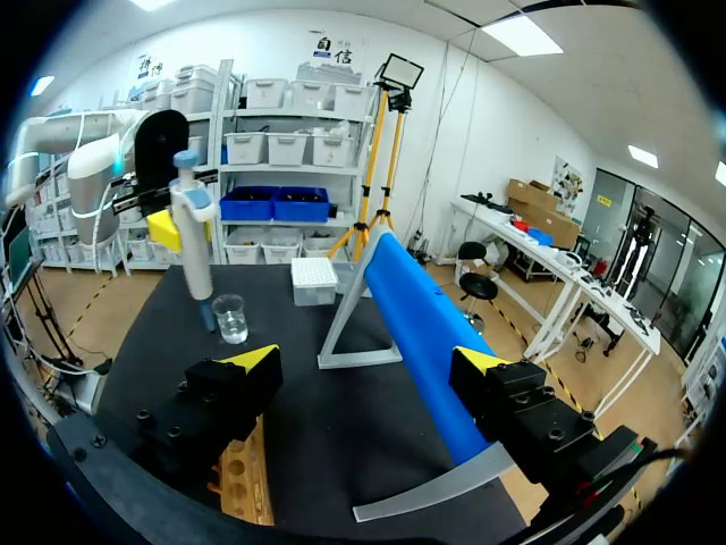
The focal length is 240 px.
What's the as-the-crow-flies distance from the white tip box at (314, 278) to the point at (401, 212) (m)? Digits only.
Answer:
2.14
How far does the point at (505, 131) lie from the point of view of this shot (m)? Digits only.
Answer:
2.37
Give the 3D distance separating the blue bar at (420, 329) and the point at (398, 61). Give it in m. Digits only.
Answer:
1.65
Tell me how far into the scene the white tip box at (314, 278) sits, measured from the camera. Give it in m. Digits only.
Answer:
0.56
